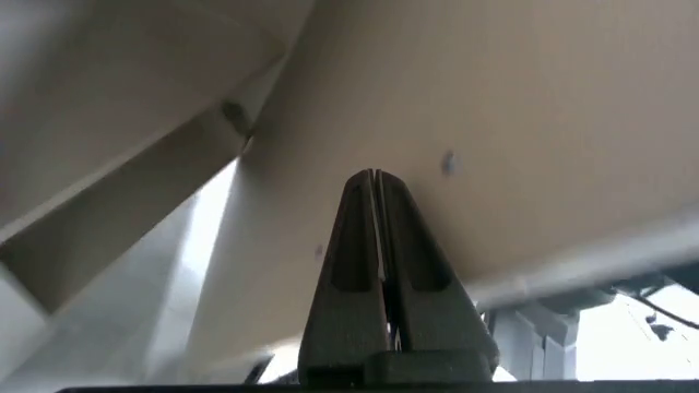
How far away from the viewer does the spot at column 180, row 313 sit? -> 66.8 cm
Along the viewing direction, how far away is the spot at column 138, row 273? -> 65.3 cm
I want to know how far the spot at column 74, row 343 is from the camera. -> 57.0 cm
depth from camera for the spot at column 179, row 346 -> 64.7 cm
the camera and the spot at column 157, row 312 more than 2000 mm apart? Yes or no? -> No
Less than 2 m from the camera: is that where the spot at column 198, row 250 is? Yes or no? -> Yes
